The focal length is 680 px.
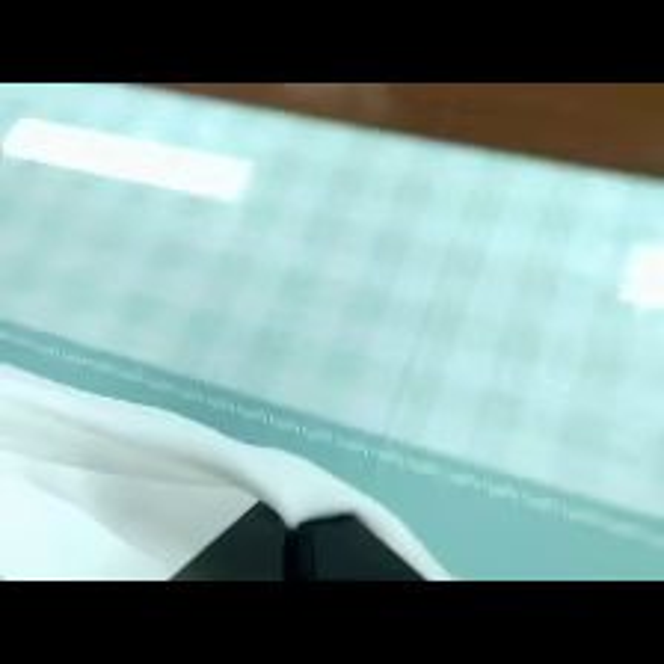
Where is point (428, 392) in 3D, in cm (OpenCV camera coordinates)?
(11.2, 1.9, 54.2)

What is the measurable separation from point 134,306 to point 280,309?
0.130 meters

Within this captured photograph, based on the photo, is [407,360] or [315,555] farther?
[407,360]

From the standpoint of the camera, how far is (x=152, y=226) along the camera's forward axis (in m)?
0.638

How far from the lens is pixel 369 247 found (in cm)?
60.7

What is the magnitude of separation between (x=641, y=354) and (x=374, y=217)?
0.250 meters

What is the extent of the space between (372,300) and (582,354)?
17.4 centimetres

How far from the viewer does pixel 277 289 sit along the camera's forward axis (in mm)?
597

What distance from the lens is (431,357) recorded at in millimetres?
555

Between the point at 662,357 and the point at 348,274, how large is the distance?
25.8cm

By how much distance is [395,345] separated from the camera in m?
0.563

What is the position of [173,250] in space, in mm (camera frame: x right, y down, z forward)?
(-106, -109, 625)

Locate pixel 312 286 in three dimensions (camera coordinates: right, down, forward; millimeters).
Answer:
(21, -73, 595)

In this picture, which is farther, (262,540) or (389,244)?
(389,244)

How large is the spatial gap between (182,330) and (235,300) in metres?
0.053

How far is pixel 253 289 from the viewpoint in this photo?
599mm

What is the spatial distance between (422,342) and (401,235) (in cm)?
10.9

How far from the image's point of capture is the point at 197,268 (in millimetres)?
613

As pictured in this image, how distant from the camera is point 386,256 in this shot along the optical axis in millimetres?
601

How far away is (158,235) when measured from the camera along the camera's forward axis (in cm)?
63.3

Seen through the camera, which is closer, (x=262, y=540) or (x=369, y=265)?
(x=262, y=540)
